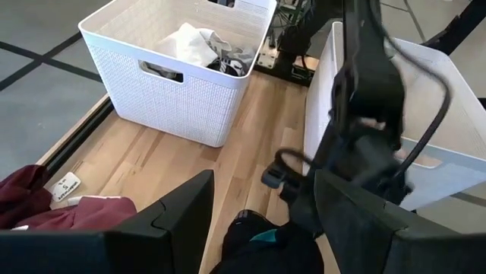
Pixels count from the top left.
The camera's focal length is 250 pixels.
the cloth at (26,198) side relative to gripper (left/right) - Left
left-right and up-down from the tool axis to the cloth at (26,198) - 33 cm left, then 15 cm down
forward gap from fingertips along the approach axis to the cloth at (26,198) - 20 cm
